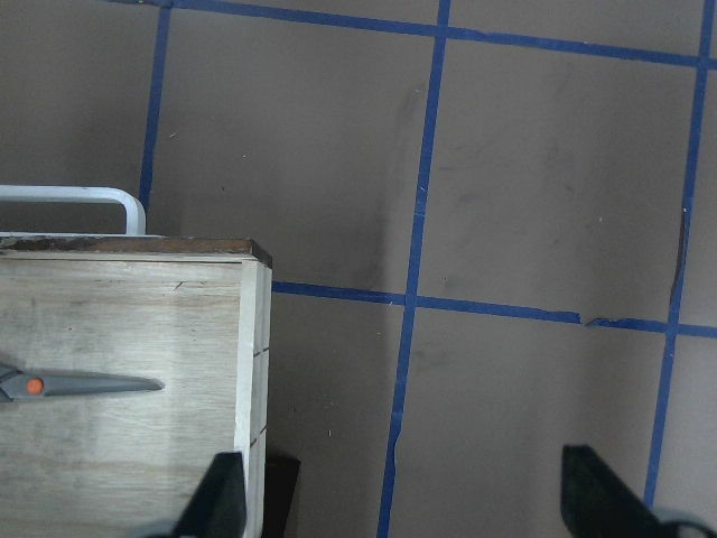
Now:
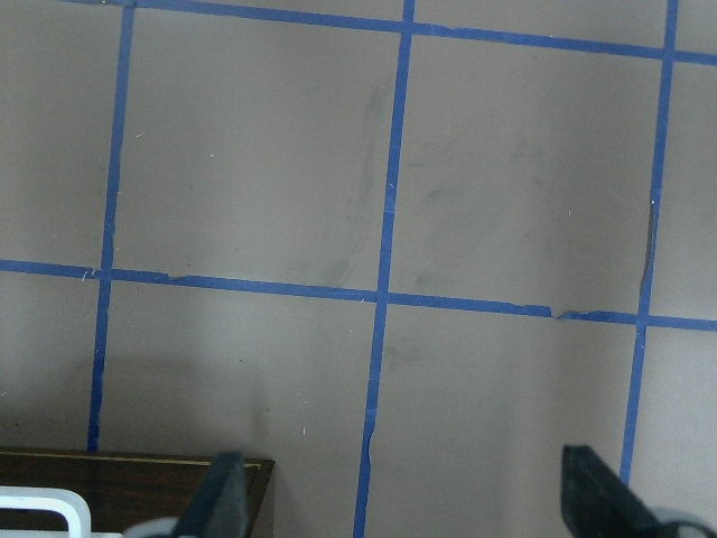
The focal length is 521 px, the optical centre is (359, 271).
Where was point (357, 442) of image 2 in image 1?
[383, 445]
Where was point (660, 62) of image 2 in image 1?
[694, 70]
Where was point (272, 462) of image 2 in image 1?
[298, 463]
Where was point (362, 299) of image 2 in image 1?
[390, 302]
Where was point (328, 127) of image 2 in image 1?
[360, 129]
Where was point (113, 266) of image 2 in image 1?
hidden
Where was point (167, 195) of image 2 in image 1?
[199, 195]
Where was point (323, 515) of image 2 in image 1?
[347, 516]
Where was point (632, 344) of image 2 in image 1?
[661, 352]
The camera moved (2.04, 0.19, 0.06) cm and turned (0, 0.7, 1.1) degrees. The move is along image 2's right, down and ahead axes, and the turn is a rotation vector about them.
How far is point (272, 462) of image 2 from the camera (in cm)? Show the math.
Match in image 1: (298, 463)
Lens distortion: small
Corrected for the turn = (298, 463) rotated by (0, -0.7, -1.1) degrees = (295, 464)
Shift in x = 295 - 272 = 23 px
Pixels from centre = 295 - 359 = -64 px
Depth = (focal length * move right - pixels from centre * move ahead) / shift = (521 * 2.04 - (-64) * 0.06) / 23 = (1062.84 - (-3.84)) / 23 = 1066.68 / 23 = 46.4 cm
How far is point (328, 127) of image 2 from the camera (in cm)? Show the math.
Match in image 1: (360, 129)
Lens distortion: small
Corrected for the turn = (360, 129) rotated by (0, -0.7, -1.1) degrees = (351, 129)
Shift in x = 351 - 328 = 23 px
Pixels from centre = 351 - 359 = -8 px
Depth = (focal length * move right - pixels from centre * move ahead) / shift = (521 * 2.04 - (-8) * 0.06) / 23 = (1062.84 - (-0.48)) / 23 = 1063.32 / 23 = 46.2 cm
